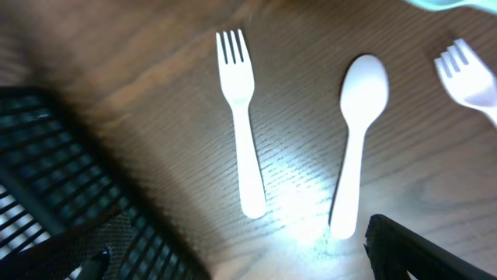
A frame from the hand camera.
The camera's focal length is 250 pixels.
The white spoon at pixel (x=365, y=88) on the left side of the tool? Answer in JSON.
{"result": false}
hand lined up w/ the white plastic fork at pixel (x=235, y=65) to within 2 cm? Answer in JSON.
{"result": false}
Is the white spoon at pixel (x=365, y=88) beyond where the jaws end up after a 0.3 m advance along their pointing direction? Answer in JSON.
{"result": false}
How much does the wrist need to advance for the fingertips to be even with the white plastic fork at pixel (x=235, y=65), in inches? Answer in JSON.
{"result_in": 5.1}
